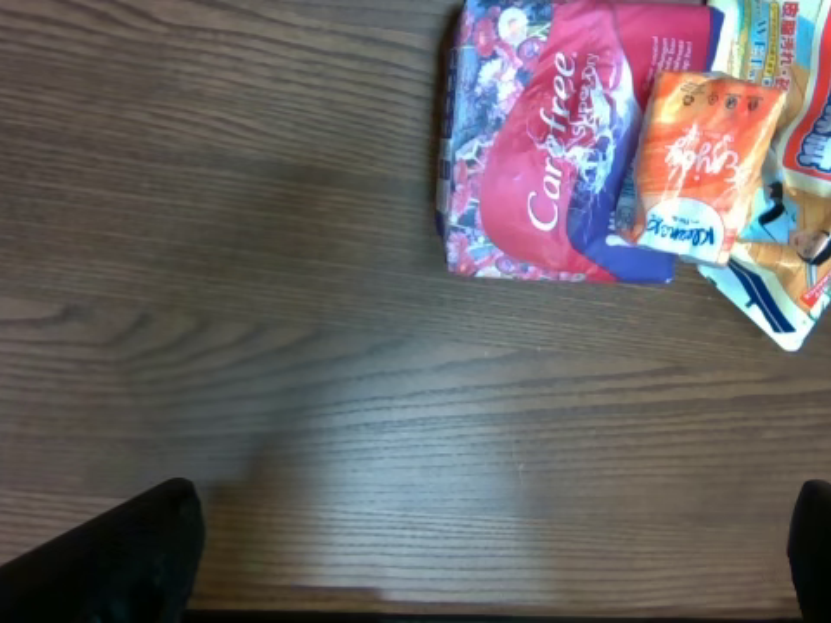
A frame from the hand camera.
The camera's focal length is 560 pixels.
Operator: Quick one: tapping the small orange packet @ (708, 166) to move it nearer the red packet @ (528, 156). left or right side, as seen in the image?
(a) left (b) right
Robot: b
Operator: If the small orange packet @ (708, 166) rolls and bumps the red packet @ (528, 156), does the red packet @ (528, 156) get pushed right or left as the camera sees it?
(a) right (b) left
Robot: b
